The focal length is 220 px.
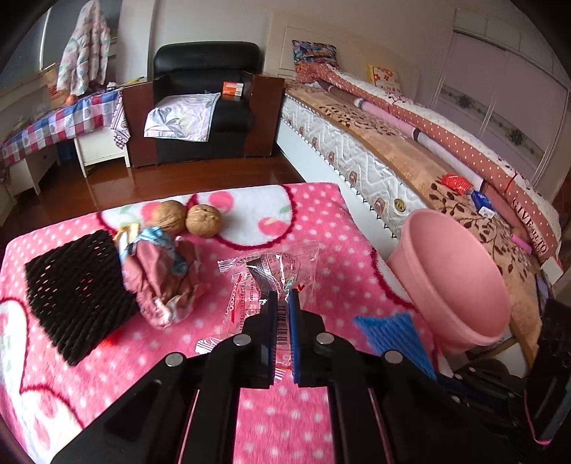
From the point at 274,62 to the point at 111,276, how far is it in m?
1.846

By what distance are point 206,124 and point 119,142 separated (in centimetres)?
53.9

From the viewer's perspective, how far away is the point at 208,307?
17.1 centimetres

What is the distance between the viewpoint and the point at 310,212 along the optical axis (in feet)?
0.885

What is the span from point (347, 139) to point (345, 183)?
16.5cm

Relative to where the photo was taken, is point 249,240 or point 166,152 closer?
point 249,240

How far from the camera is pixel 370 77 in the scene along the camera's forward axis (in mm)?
1515

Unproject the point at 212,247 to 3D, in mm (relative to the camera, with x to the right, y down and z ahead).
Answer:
(-71, 5, 212)

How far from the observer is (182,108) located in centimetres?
93.3

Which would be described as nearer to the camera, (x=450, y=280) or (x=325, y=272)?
(x=325, y=272)

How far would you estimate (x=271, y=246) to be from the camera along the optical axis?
0.228 meters

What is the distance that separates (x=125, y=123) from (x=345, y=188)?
3.874ft

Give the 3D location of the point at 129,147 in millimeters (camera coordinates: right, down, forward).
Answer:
(-906, -554, 962)

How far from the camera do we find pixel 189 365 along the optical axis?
6.6 centimetres

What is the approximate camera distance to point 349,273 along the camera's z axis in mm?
219

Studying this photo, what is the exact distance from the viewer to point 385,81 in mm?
1499

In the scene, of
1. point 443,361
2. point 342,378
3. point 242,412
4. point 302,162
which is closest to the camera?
point 342,378

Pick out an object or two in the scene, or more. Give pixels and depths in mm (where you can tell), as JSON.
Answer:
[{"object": "black foam net", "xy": [79, 293]}, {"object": "crumpled pink wrapper", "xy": [161, 282], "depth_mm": 137}, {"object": "pink polka-dot blanket", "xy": [314, 221], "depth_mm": 260}, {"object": "clear plastic wrapper", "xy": [271, 271]}]
